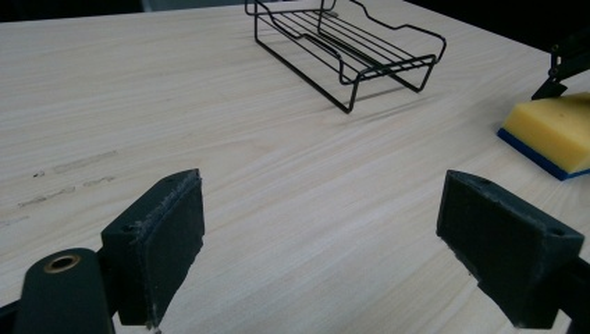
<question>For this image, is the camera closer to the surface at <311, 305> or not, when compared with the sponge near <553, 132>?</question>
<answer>yes</answer>
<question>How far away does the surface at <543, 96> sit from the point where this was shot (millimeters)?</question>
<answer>291</answer>
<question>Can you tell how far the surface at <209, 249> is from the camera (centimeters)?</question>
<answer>17.1</answer>
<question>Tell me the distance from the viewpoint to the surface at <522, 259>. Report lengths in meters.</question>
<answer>0.067</answer>
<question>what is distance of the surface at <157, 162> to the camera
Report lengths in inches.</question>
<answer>8.6</answer>
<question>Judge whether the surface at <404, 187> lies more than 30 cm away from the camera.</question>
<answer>no</answer>
